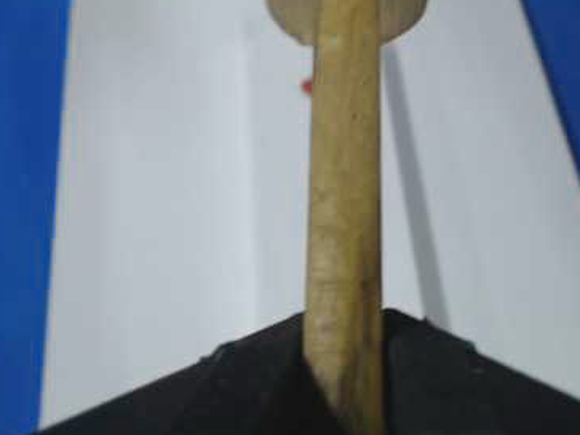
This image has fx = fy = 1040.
what is distance of the spot at pixel (256, 391) to the camera
In millimetres, please.
104 mm.
Determine whether the spot at pixel (540, 211) is located at a distance greater than 800 mm from the camera. (yes/no)
No.
The spot at pixel (53, 197) is less than 1000 mm from camera, true? (yes/no)
Yes.
Estimate the true distance between the spot at pixel (256, 391) and the spot at pixel (566, 93). In millimetres, please.
414 mm.
As seen in the photo, which lies farther from the camera: the spot at pixel (566, 93) or the spot at pixel (27, 232)?
The spot at pixel (566, 93).
